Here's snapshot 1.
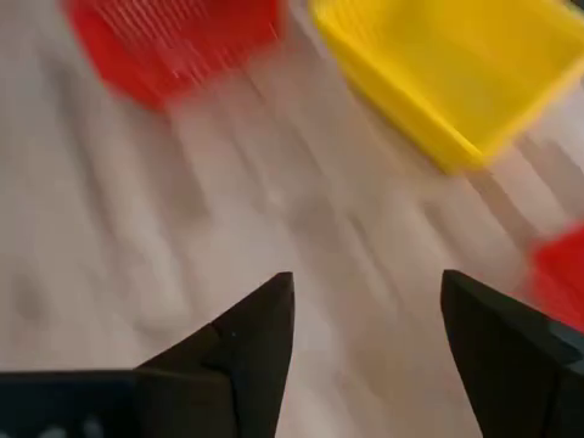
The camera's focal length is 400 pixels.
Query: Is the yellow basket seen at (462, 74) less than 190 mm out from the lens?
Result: nope
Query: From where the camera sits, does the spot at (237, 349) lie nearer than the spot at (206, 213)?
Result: yep
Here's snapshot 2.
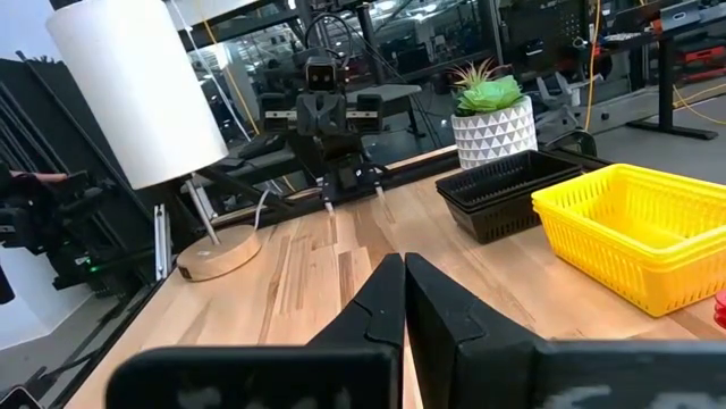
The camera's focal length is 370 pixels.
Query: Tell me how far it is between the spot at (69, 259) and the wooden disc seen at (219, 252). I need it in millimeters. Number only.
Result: 406
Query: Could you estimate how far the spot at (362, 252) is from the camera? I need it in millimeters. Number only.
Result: 544
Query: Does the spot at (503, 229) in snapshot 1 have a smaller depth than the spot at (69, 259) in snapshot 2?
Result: yep
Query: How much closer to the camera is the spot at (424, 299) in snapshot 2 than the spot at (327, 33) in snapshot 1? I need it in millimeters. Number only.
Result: 193
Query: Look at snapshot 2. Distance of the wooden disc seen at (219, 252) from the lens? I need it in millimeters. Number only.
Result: 619
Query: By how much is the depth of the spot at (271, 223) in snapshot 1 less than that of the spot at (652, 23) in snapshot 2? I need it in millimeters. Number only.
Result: 2326
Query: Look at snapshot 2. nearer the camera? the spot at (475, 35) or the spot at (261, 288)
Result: spot at (261, 288)
